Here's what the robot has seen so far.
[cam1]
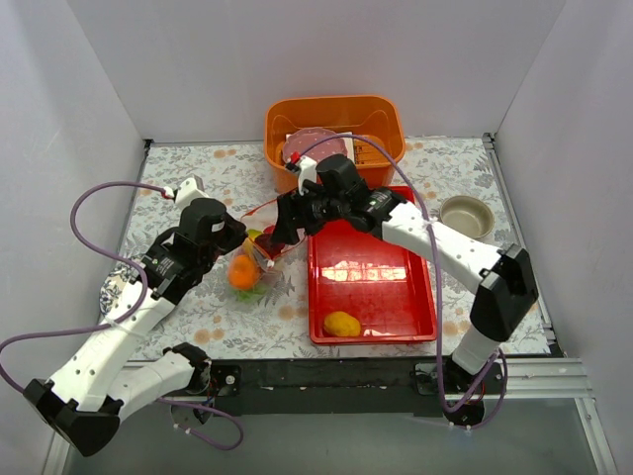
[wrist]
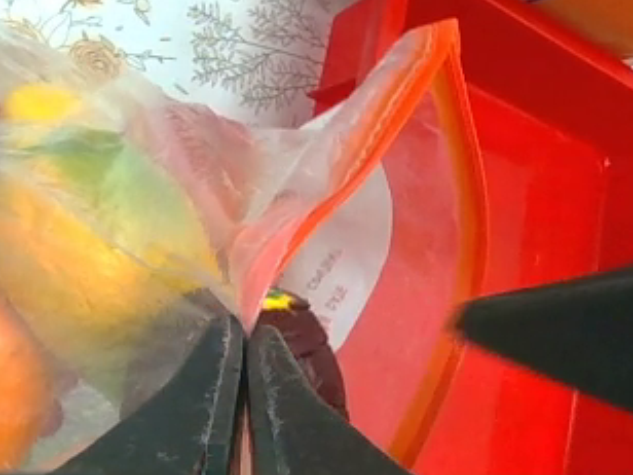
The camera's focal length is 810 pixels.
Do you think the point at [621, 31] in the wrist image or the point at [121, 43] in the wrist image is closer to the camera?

the point at [121, 43] in the wrist image

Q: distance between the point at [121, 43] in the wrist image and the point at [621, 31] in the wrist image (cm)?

approx. 28.9 cm

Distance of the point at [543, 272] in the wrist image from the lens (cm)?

approx. 55.8 cm

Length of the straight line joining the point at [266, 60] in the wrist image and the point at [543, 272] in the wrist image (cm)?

approx. 24.5 cm

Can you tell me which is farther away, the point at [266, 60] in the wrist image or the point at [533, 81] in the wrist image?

the point at [533, 81] in the wrist image

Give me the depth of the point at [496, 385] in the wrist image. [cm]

approx. 52.7 cm

